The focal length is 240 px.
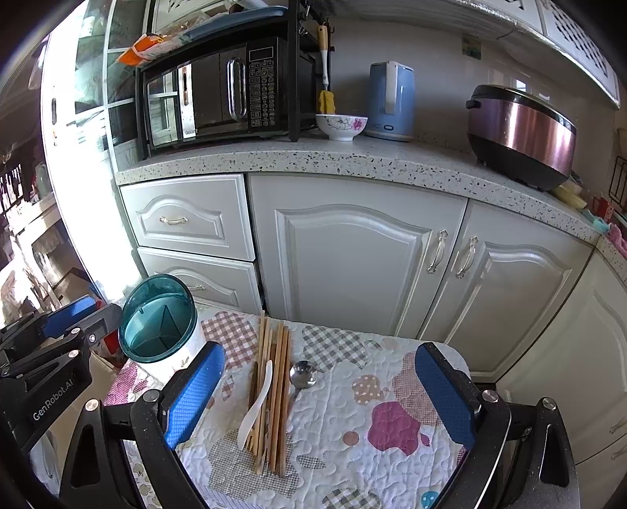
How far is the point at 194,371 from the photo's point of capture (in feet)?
0.281

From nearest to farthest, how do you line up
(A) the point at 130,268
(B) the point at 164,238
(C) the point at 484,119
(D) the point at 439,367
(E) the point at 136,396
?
(D) the point at 439,367
(E) the point at 136,396
(C) the point at 484,119
(B) the point at 164,238
(A) the point at 130,268

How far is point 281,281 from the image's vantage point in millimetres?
621

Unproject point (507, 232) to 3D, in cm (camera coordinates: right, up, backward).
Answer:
(39.7, 9.4, -37.9)

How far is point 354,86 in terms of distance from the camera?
1.917 ft

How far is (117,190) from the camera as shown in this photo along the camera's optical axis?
1.778 ft

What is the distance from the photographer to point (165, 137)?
521mm

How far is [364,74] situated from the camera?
1.811 feet

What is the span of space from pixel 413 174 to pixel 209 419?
0.496 m

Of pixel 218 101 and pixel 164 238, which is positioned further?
pixel 164 238

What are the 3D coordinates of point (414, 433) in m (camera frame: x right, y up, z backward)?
(0.134, -0.213, -0.260)

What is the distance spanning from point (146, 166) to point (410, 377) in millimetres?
737

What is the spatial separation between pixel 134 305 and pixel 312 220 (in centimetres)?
36.8

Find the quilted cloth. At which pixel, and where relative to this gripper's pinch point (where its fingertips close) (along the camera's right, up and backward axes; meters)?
[353, 450], offset (0.046, -0.185, -0.120)

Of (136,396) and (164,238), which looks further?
(164,238)

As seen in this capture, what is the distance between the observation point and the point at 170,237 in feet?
1.938

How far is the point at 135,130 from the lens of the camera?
1.761 feet

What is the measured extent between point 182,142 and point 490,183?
2.440 feet
